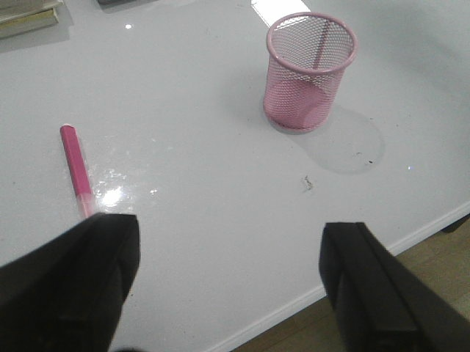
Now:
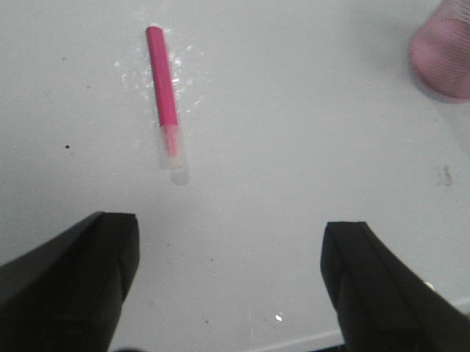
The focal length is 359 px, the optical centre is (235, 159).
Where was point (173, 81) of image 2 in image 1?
[85, 161]
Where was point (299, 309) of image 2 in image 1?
[213, 316]
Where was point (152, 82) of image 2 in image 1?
[67, 165]
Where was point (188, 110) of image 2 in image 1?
[100, 181]
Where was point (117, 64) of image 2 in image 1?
[38, 159]
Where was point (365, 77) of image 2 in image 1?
[235, 129]
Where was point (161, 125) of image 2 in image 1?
[77, 195]
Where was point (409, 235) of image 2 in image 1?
[290, 234]
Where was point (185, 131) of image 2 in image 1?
[99, 197]
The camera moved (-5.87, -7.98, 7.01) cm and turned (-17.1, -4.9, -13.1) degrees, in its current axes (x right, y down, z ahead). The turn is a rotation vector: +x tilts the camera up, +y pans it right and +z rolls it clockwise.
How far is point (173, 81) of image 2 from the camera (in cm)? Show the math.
In image 1: (85, 161)
Lens distortion: small
Without the rotation = (85, 161) rotated by (17.1, 4.9, 13.1) degrees = (128, 21)
Parallax in y = 21 - 81 = -60 px
Pixels from centre = 21 - 159 = -138 px
Depth = (focal length * move down - pixels from centre * move ahead) / parallax = (359 * (-7.98) - (-138) * 7.01) / (-60) = (-2864.82 - (-967.38)) / (-60) = -1897.44 / (-60) = 31.6 cm
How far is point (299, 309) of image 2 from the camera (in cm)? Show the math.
In image 1: (213, 316)
Lens distortion: small
Without the rotation = (213, 316) rotated by (17.1, 4.9, 13.1) degrees = (224, 196)
Parallax in y = 196 - 309 = -113 px
Pixels from centre = 196 - 159 = 37 px
Depth = (focal length * move down - pixels from centre * move ahead) / parallax = (359 * (-7.98) - 37 * 7.01) / (-113) = (-2864.82 - 259.37) / (-113) = -3124.19 / (-113) = 27.6 cm
